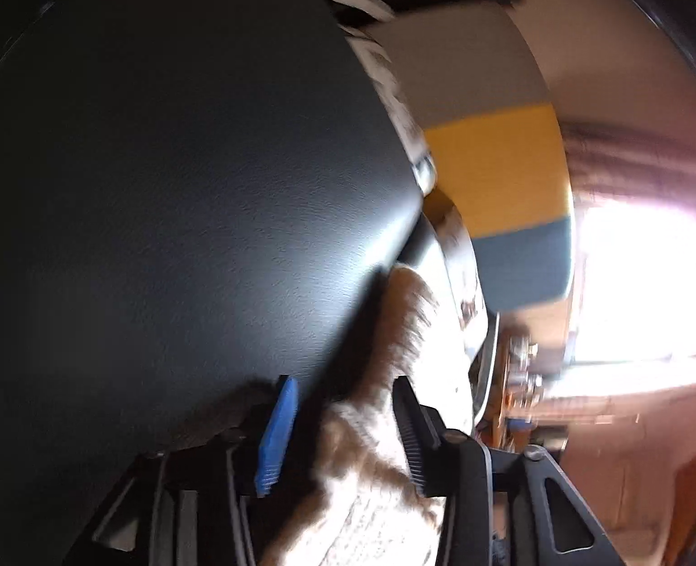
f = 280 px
(1) How far is pixel (488, 98) from pixel (517, 165) in cm?
Solution: 22.4
(2) Distance from pixel (562, 334) to pixel (307, 210) in cm?
Solution: 171.9
(3) Which is further off, pixel (517, 165) or pixel (317, 398)?
Solution: pixel (517, 165)
(4) Which has the larger distance to the camera, pixel (562, 334) or pixel (236, 277)?
Solution: pixel (562, 334)
(5) Please tell me the depth of pixel (307, 210) as seen from the camera. In cm, please.
Solution: 13.7
(6) What's the z-distance of pixel (488, 98) from the camera in cm?
Solution: 60.0
(7) Less than 310 centimeters from the camera: is that where pixel (510, 410) is?
Solution: Yes
